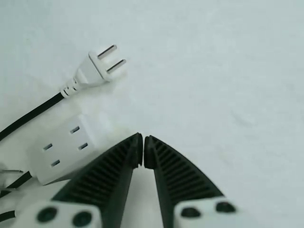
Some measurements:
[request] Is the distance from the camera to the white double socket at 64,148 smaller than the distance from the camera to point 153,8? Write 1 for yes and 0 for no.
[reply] 1
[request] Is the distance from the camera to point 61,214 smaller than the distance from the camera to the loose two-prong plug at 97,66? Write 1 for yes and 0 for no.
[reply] 1
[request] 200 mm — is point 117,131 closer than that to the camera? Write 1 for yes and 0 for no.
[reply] 1
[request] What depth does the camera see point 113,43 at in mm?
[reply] 167 mm.
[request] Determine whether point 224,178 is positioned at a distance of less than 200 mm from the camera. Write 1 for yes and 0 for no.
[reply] 1
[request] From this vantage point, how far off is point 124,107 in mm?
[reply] 160 mm.
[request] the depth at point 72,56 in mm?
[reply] 168 mm.
